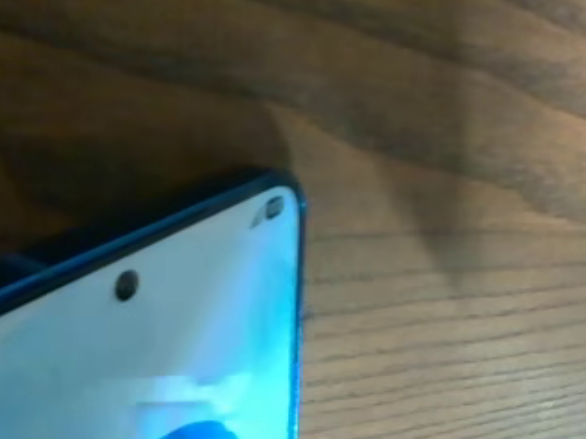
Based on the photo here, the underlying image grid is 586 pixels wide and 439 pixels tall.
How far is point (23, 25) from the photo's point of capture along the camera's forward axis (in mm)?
73

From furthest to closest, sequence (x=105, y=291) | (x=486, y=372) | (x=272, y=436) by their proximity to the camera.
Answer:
(x=486, y=372)
(x=272, y=436)
(x=105, y=291)

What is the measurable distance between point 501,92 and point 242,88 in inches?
1.92

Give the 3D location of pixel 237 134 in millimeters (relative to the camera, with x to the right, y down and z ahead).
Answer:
(-8, -12, 90)

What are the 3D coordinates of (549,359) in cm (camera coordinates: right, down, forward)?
(6.2, 3.4, 14.4)

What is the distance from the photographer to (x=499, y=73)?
10.7 cm

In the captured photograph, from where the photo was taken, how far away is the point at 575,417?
158mm

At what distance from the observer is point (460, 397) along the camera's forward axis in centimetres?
13.4

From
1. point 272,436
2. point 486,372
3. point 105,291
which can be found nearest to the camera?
point 105,291

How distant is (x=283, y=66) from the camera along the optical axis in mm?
89

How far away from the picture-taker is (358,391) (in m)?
0.119

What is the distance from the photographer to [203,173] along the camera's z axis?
0.090 meters

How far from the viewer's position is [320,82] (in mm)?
93

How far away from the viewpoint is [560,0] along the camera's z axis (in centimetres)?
10.7

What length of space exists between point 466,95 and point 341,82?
0.025 metres

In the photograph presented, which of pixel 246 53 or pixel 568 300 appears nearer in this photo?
pixel 246 53

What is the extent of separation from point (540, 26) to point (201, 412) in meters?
0.086

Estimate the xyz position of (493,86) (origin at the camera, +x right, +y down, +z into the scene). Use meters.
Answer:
(0.035, -0.023, 0.107)

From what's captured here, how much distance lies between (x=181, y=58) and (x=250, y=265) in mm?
29

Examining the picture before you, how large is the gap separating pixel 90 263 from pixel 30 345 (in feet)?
0.041

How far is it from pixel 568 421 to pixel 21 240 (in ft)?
0.470

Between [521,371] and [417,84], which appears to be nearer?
[417,84]

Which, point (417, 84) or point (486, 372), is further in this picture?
point (486, 372)
